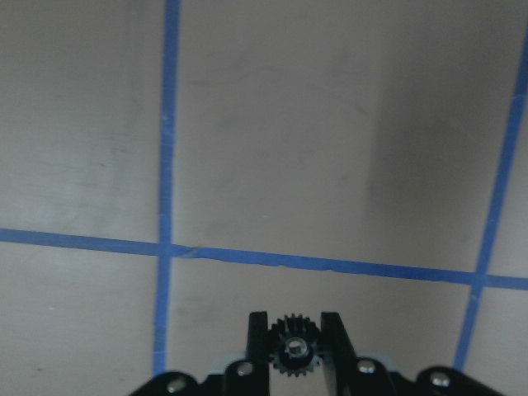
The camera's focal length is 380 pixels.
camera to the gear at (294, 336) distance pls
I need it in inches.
around 5.4 inches

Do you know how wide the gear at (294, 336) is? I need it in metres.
around 0.016 metres

